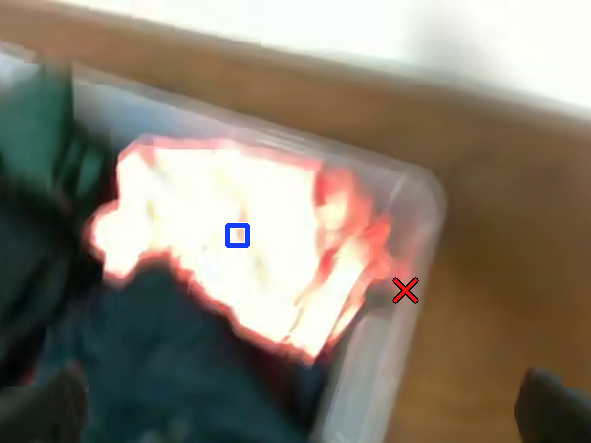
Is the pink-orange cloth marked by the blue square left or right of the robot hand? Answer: left
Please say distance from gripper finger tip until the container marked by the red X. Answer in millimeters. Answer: 227 mm
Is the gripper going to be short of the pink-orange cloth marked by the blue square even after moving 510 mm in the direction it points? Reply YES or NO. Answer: NO
